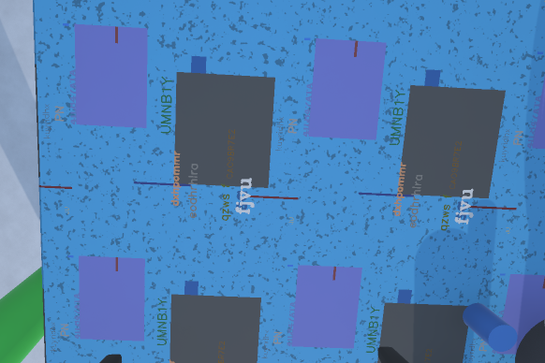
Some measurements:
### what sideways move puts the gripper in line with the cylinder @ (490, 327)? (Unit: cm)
right 15.8 cm

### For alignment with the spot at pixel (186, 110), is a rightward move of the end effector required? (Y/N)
N

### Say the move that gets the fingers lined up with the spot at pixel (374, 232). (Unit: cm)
right 8.8 cm, up 1.6 cm

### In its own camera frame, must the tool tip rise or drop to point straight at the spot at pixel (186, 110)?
up

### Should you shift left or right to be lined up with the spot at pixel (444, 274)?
right

